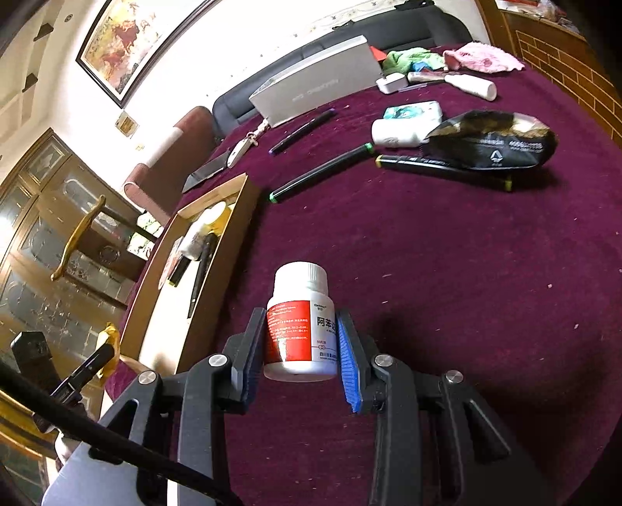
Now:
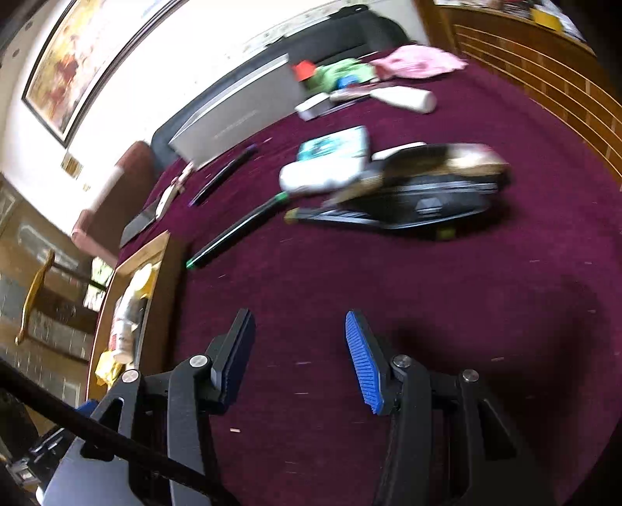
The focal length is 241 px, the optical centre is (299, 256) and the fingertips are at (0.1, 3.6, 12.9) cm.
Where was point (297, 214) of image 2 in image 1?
[383, 158]
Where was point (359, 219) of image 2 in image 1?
[437, 165]
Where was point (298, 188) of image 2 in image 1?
[384, 140]
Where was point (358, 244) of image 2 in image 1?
[433, 188]
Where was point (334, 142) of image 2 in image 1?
[414, 109]
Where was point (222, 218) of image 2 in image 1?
[303, 163]
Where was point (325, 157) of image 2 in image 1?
[407, 119]
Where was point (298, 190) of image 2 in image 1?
[383, 142]
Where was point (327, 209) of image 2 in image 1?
[409, 157]
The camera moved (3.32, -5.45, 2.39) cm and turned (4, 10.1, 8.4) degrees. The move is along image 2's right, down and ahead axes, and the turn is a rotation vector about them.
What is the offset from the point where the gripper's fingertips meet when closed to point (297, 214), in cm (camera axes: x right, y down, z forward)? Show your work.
Match in image 1: (383, 158)
Lens distortion: too large to triangulate
Depth ≈ 21.9 cm
Right of the camera = (x − centre x) × depth ÷ focal length = (297 − 299) × 21.9 ÷ 241 = -0.2 cm
Down from the camera = (y − centre y) × depth ÷ focal length = (214 − 256) × 21.9 ÷ 241 = -3.8 cm
From the fingertips = (right, down, depth) − fingertips = (-0.2, -3.8, 21.9) − (0.1, 3.6, 12.9) = (-0.3, -7.4, 9.0) cm
If I closed now, would that point be between the fingertips? no
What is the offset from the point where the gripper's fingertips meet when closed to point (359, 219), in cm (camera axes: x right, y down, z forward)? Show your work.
Match in image 1: (437, 165)
Lens distortion: too large to triangulate
Depth ≈ 17.8 cm
Right of the camera ≈ 4.6 cm
Down from the camera ≈ -2.8 cm
From the fingertips = (right, down, depth) − fingertips = (4.6, -2.8, 17.8) − (0.1, 3.6, 12.9) = (4.5, -6.4, 4.9) cm
If I closed now, would that point be between the fingertips? no
